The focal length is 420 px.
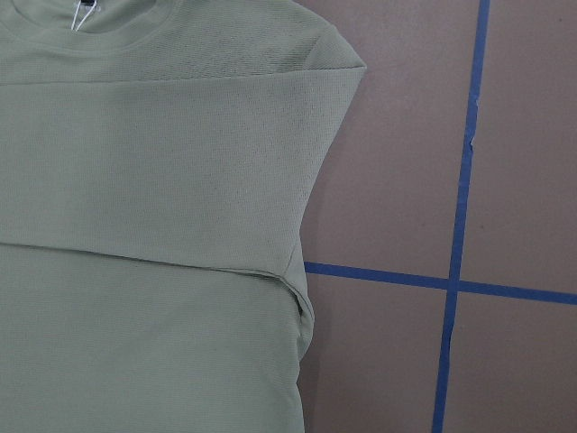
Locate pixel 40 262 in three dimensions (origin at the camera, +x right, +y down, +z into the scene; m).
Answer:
(-0.225, 0.043, 0.376)

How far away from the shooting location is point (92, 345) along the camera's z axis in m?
0.374

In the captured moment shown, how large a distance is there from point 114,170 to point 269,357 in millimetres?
221

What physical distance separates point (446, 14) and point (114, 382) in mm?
459

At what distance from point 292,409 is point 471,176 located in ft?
0.886

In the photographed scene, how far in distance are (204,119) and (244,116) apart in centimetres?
3.8

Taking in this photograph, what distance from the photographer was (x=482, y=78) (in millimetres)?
395

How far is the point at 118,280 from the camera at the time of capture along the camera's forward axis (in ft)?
1.236

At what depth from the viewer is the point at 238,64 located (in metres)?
0.392

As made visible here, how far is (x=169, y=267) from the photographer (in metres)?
0.379

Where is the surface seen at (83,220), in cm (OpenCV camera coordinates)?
(-18.7, 0.5, 37.9)

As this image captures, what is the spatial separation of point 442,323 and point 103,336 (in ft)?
1.010

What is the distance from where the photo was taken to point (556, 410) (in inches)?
15.02

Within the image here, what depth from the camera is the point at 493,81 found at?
395 millimetres

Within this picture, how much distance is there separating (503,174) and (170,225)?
0.313 meters

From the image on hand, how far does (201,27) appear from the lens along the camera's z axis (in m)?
0.393

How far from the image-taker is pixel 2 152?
38.1cm

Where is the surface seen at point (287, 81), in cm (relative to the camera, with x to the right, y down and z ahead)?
(-0.2, -12.6, 39.2)
